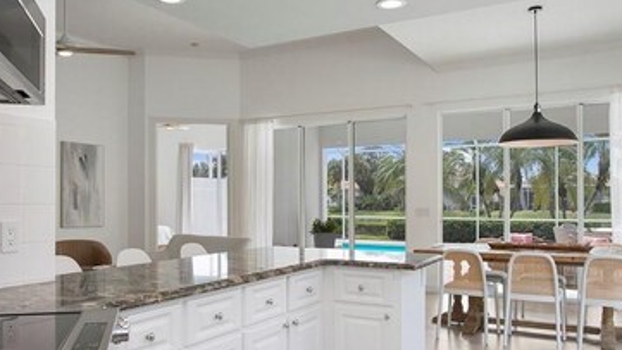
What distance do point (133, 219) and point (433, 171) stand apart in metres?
3.91

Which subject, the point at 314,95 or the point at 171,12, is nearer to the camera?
the point at 171,12

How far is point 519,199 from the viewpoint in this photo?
6.61 metres

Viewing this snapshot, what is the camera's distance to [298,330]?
2.72 m

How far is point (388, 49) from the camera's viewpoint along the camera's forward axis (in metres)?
6.88

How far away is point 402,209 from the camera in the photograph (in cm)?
731

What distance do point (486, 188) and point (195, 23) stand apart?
447cm

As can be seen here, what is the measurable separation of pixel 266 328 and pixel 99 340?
4.04ft

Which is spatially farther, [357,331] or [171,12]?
[171,12]

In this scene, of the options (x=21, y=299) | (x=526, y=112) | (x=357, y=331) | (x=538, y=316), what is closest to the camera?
(x=21, y=299)

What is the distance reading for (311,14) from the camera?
362 cm

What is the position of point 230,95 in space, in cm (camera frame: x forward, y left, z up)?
(779, 119, 115)

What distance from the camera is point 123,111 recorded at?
7.09m

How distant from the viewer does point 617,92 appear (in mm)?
5756

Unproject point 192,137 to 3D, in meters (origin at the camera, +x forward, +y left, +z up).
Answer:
(8.79, 1.97, 0.62)

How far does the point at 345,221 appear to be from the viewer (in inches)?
305

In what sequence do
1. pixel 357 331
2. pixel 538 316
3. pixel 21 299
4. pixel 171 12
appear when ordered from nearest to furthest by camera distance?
pixel 21 299 < pixel 357 331 < pixel 171 12 < pixel 538 316

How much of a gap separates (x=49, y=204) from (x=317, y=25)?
90.8 inches

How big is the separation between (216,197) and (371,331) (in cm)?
626

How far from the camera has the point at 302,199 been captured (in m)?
8.15

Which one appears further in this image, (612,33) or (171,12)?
(612,33)

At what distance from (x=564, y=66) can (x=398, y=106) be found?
6.34 ft

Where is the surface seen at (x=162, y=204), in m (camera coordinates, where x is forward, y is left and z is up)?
(7.97, 2.24, -0.45)
